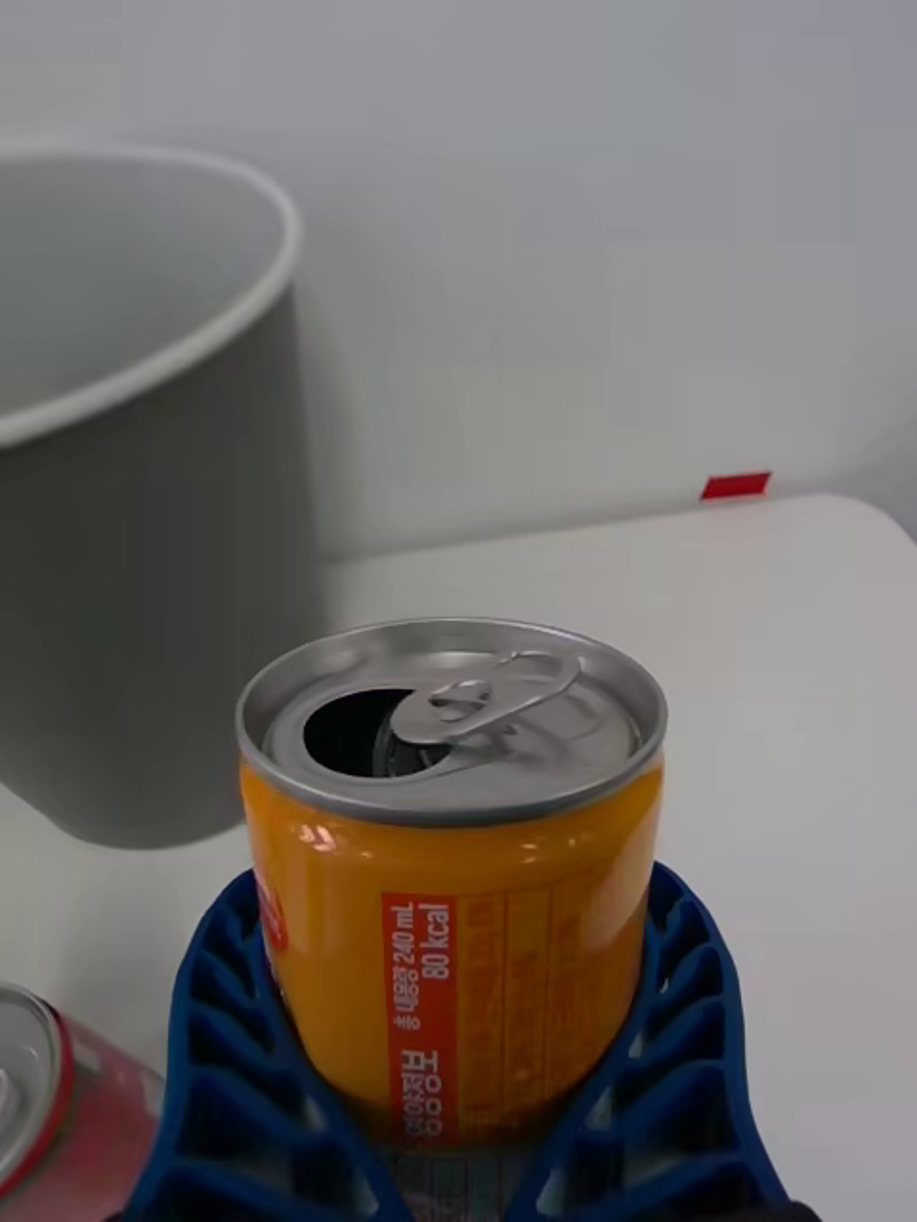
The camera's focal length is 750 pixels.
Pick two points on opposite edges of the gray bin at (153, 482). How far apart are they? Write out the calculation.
Physical size ≈ 28.2 cm
Opposite edges: (160, 151), (160, 844)
Size in the image = 844 - 151 = 693 px
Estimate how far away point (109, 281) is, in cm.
30.1
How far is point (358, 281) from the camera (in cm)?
33.7
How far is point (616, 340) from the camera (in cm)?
38.7
